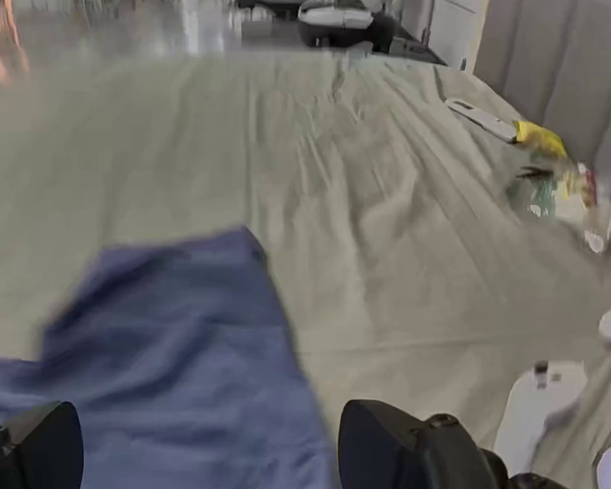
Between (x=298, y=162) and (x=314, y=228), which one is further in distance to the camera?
(x=298, y=162)

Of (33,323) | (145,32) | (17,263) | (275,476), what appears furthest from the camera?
(145,32)

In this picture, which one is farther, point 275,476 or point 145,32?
point 145,32

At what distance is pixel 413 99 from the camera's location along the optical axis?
642mm

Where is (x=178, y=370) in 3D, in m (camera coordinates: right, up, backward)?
(-0.081, -0.084, -0.214)

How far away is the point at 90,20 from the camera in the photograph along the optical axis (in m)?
3.177

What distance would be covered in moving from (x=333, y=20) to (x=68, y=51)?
88.73 inches

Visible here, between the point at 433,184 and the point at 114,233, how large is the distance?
1.222 ft

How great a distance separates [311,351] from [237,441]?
0.275 ft

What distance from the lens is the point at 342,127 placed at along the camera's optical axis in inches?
19.80

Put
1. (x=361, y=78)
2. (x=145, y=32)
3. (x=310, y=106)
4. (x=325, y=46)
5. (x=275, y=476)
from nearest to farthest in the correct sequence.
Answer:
(x=275, y=476), (x=310, y=106), (x=361, y=78), (x=325, y=46), (x=145, y=32)

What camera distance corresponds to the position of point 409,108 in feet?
1.970

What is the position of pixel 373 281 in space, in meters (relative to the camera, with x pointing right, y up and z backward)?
(0.060, -0.031, -0.308)

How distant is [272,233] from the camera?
32.3cm

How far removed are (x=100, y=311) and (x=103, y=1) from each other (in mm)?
5806

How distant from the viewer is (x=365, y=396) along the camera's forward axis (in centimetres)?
23.3

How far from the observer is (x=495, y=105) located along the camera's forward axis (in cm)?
73.1

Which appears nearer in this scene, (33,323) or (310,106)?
(33,323)

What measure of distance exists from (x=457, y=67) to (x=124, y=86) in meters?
2.625

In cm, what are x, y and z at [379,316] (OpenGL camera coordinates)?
(6.1, -5.7, -28.3)

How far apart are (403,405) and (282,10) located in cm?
381.3

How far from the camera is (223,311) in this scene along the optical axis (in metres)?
0.252

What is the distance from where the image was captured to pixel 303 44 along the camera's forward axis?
8.310 feet
